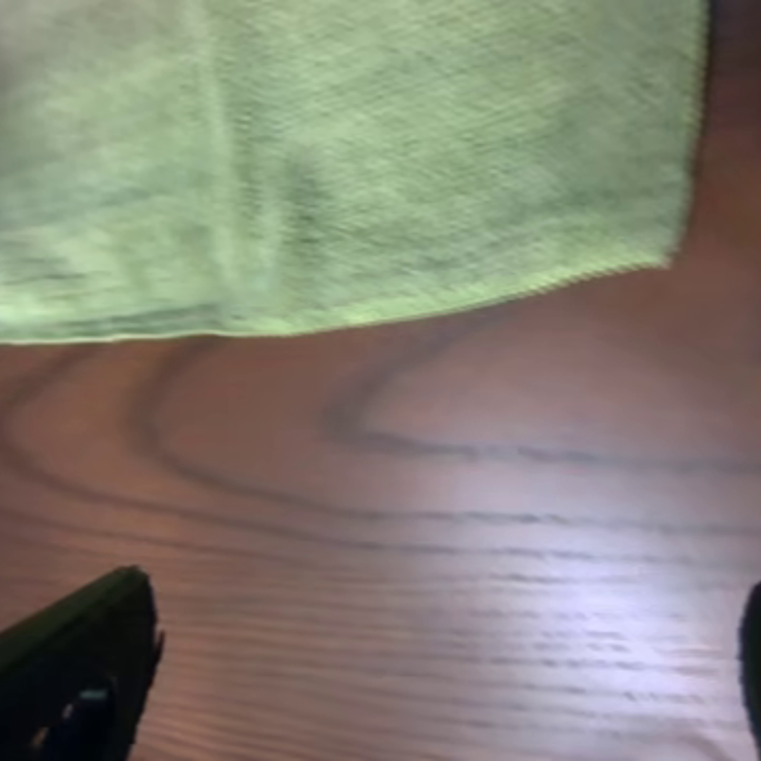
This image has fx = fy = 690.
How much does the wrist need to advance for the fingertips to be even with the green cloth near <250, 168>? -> 155 mm
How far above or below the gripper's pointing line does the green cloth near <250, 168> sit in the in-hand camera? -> Up: 41 mm
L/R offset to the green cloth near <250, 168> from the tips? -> Left: 63 mm
